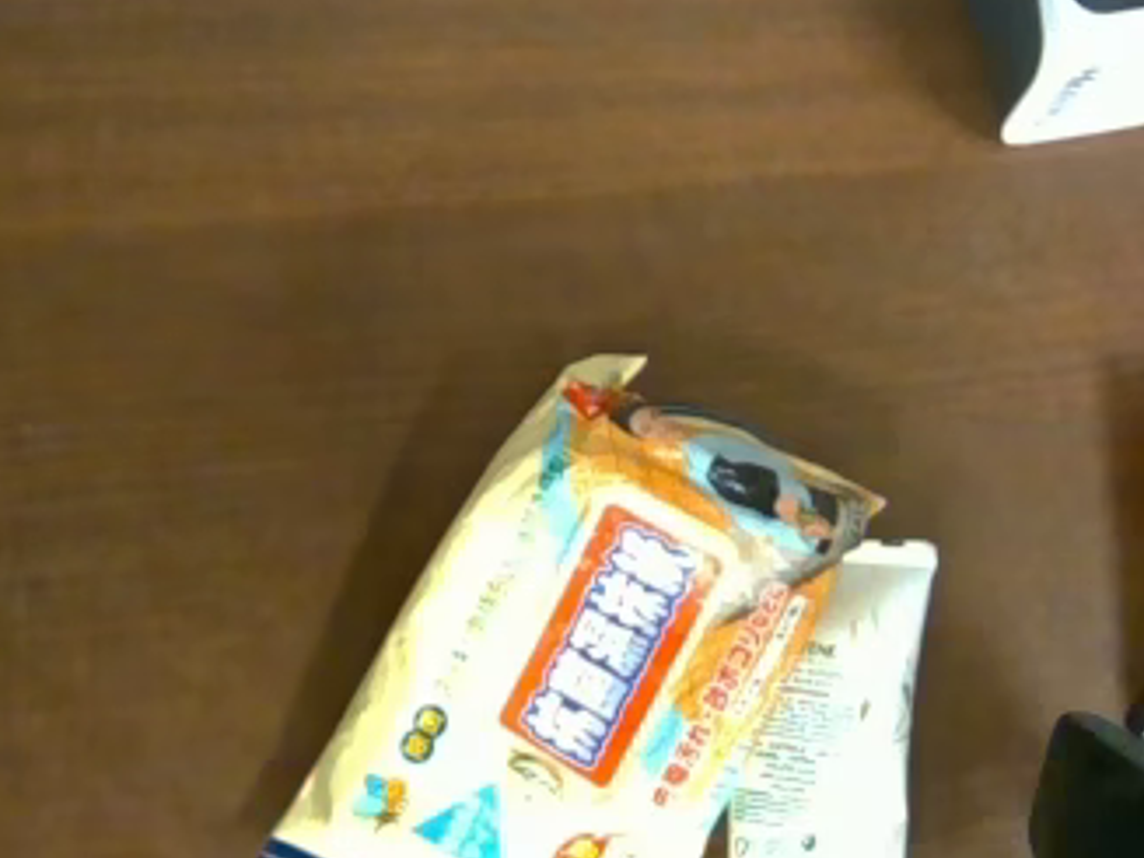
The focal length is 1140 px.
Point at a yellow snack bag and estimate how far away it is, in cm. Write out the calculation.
Location: (505, 807)
Endpoints: (414, 594), (742, 751)
Size in pixels = √((742 − 414)² + (751 − 594)²) = 364 px
Actual size ≈ 11.8 cm
Distance from the camera = focal length × actual size / size in pixels = 1140 × 11.8 / 364 = 37.0 cm
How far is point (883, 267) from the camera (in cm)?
45.4
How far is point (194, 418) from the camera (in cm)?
42.5
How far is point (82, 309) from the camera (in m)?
0.43
